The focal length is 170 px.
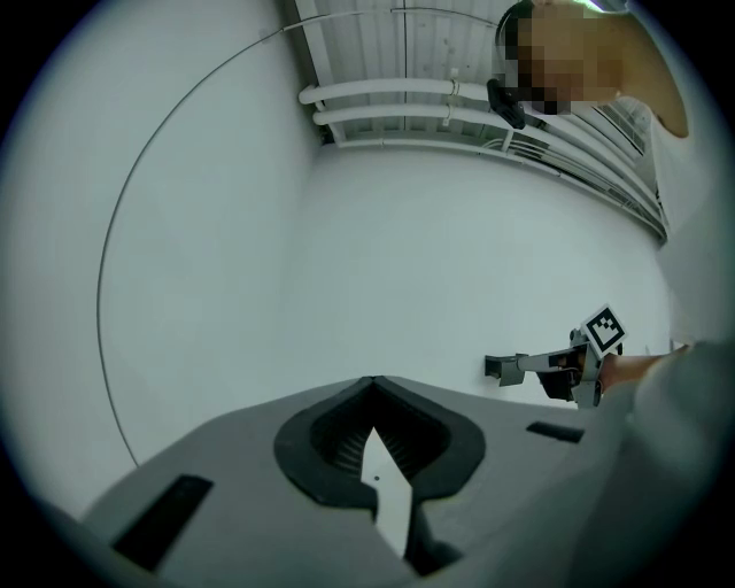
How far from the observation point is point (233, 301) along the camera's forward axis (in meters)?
0.581

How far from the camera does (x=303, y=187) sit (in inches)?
42.37

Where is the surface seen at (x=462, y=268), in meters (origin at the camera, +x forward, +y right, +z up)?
(0.829, 0.482, 0.123)

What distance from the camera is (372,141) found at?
1.088 meters

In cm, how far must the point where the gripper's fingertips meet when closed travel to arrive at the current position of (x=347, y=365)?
73.0

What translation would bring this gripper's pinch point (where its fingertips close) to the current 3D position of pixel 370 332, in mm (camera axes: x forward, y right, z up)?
(688, -2, -138)

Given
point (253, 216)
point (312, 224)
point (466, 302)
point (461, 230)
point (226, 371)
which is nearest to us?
point (226, 371)

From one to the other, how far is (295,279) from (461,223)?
995 mm

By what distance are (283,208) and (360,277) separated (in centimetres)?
60.4

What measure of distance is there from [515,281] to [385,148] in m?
1.319

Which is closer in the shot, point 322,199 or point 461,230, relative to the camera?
point 461,230

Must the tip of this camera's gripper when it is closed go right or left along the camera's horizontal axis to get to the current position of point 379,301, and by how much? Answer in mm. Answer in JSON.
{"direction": "right", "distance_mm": 43}

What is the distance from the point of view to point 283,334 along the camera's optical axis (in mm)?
838

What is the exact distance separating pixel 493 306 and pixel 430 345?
386 mm

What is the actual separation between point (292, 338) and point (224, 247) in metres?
0.526

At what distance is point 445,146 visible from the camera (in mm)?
1032

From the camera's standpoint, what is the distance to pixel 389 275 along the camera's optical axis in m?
0.861

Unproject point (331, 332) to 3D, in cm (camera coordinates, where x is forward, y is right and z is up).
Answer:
(81.8, -18.4, -19.8)

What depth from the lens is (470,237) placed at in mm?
869

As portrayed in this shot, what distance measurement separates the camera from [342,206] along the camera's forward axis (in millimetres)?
1009

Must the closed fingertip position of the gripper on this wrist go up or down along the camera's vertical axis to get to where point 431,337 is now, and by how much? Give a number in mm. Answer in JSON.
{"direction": "down", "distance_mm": 157}

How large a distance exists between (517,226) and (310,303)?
132.4 cm

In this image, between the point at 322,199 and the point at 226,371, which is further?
the point at 322,199

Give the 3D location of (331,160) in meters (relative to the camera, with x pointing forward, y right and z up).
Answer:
(1.160, -0.299, 1.045)

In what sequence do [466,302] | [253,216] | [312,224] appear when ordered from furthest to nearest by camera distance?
[312,224] → [466,302] → [253,216]

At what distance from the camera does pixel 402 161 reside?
1.076 metres

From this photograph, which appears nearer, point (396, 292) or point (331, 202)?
point (396, 292)
